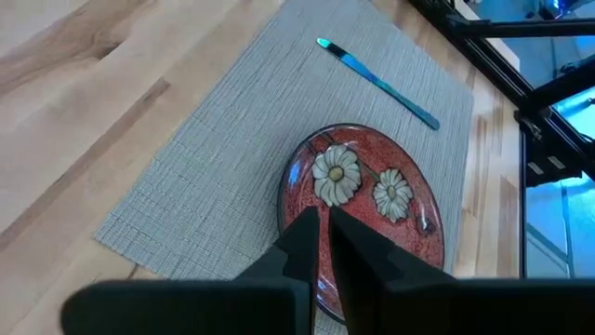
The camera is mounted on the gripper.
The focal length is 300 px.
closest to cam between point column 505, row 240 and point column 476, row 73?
Point column 505, row 240 and point column 476, row 73 differ in depth, and the closer of them is point column 505, row 240.

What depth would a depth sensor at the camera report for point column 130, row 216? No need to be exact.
In camera coordinates, point column 130, row 216 has a depth of 23 cm.

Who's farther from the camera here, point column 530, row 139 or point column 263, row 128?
Ranking point column 530, row 139 and point column 263, row 128 by depth, the farther comes out as point column 530, row 139.

